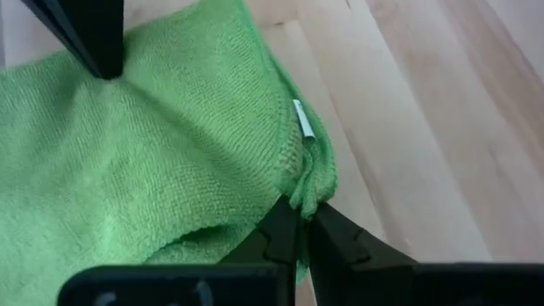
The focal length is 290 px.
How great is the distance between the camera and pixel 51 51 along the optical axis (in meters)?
0.166

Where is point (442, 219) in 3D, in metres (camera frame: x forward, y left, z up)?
(0.141, -0.086, -0.033)

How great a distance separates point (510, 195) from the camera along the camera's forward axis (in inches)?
5.70

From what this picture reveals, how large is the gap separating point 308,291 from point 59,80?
0.167 m

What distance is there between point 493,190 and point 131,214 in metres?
0.177

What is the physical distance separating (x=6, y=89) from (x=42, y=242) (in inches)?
3.30

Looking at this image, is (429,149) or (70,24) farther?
(429,149)

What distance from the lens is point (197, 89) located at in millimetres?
147

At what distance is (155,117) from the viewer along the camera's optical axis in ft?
0.457

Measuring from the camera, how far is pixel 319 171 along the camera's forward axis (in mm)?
108

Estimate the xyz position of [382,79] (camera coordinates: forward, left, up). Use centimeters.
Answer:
(16.2, -6.3, 4.2)

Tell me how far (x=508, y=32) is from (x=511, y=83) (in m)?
0.035

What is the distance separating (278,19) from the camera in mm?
173

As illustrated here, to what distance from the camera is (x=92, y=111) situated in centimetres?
14.7

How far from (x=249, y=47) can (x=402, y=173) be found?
10.4 centimetres

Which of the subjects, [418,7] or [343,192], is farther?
[418,7]

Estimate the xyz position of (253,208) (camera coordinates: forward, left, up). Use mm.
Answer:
(119, 8, -23)

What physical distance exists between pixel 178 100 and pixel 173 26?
0.158 ft

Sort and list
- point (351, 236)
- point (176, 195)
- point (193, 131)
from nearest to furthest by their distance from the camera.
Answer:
point (351, 236) < point (176, 195) < point (193, 131)

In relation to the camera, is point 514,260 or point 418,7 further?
point 418,7

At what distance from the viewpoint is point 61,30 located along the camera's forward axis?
0.130 meters

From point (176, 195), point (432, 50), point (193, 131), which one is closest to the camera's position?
point (176, 195)

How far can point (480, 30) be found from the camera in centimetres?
17.3
